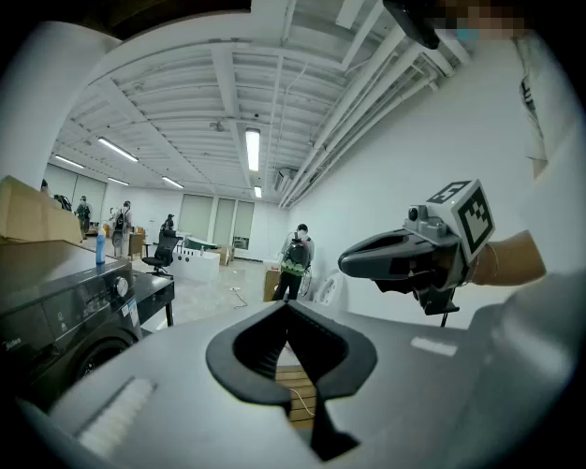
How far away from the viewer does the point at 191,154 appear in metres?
2.60

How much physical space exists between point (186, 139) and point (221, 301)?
319.8cm

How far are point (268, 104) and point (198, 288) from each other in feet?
11.19

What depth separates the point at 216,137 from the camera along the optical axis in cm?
205.3

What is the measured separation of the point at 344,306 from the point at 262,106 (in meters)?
2.64

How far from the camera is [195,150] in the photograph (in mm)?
2442

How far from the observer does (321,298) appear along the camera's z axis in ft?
5.63

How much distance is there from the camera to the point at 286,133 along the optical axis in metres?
1.97

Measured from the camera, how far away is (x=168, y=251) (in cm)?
241.0

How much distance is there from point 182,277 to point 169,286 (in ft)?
8.61

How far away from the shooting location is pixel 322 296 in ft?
5.65

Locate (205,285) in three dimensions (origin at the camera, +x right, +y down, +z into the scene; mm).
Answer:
(-1919, 1145, 2722)

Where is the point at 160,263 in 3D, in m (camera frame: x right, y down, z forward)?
(-2.656, 0.596, 2.185)

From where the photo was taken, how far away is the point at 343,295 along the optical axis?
1499 millimetres

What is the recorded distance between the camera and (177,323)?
4.506 ft

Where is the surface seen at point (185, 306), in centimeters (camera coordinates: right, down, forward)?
(-171.4, 117.3, 180.4)
